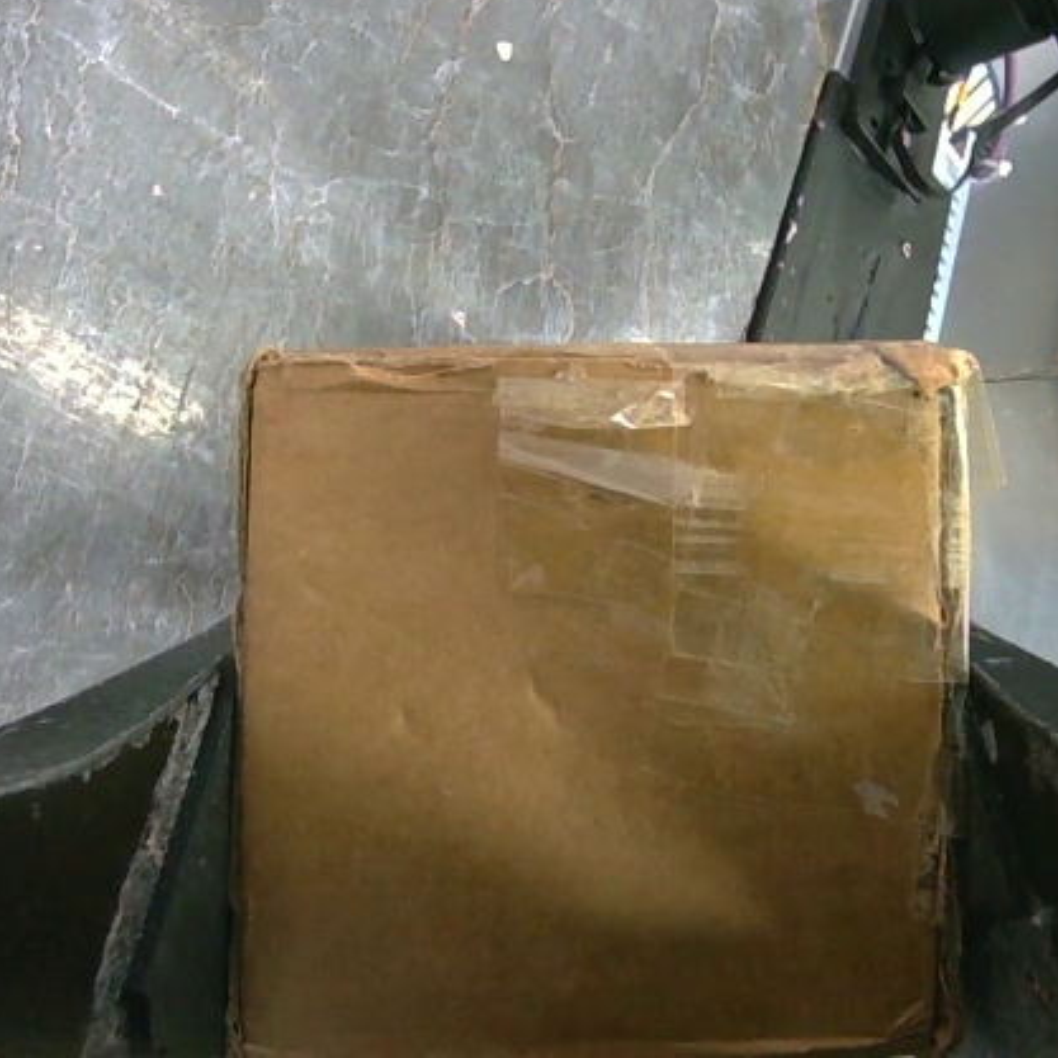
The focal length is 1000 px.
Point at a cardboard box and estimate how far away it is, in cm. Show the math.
Pixel: (602, 640)
Opposite edges: (245, 696), (953, 705)
Size in the image = √((953 - 245)² + (705 - 696)²) = 708 px
Actual size ≈ 6.7 cm
Depth = focal length × actual size / size in the image = 1000 × 6.7 / 708 = 9.5 cm
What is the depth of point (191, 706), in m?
0.09
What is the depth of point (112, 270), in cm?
24.8
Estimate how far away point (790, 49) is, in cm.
45.9
